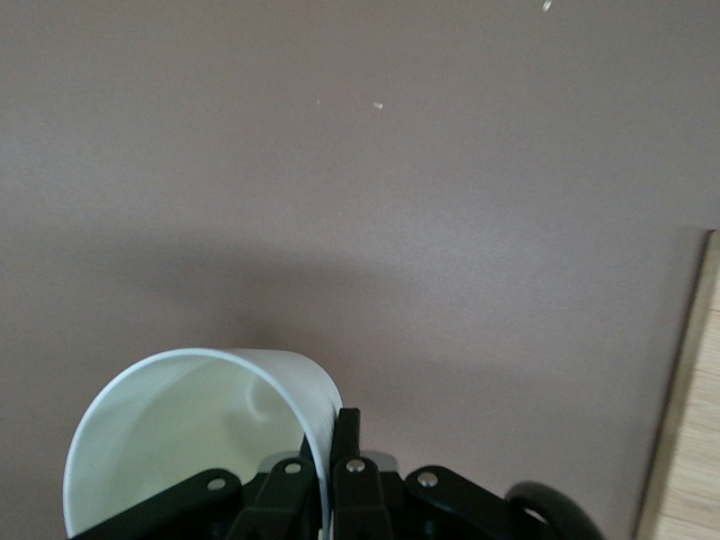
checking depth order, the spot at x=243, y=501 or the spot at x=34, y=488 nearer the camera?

spot at x=243, y=501

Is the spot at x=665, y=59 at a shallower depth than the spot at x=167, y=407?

No.

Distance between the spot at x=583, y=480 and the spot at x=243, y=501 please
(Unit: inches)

10.1

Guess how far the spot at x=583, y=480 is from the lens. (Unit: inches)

11.1

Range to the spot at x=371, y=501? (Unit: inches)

3.8

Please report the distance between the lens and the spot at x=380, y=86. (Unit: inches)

11.1

